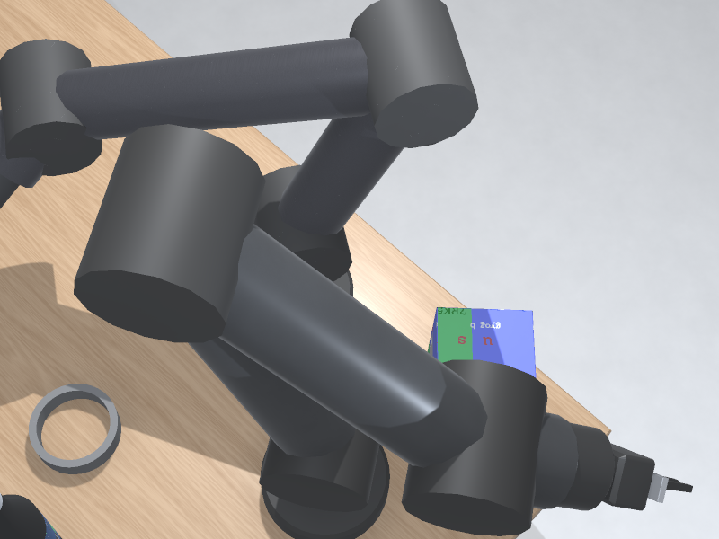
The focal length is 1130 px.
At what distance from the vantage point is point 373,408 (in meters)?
0.810

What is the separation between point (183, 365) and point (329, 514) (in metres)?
0.239

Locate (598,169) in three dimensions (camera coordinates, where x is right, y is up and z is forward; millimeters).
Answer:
(450, 189, 2139)

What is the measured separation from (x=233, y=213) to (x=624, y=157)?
1548 millimetres

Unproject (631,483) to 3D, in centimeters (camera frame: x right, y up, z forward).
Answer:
(21.9, -17.2, 91.3)

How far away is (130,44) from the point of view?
1.439 metres

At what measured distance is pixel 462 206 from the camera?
6.867 ft

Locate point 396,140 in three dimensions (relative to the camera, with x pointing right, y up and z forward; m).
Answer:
(0.031, 0.107, 0.942)

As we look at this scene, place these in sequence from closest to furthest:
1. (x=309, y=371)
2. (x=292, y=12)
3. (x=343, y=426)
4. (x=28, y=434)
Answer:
(x=309, y=371)
(x=343, y=426)
(x=28, y=434)
(x=292, y=12)

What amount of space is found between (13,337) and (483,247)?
1.014 meters

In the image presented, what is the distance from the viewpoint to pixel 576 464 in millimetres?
891

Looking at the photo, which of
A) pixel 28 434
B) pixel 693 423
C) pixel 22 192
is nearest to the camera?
pixel 28 434

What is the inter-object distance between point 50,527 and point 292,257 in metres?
0.454

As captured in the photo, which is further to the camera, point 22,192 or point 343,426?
point 22,192

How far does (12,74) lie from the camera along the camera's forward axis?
1.039m

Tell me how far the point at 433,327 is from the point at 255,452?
0.237 metres

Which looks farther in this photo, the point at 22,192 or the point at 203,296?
the point at 22,192

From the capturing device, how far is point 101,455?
1166mm

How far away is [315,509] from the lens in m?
1.135

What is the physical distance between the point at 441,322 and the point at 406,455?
0.875ft

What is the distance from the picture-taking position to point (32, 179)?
1.065 meters

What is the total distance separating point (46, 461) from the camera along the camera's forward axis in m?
1.162

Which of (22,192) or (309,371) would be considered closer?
(309,371)
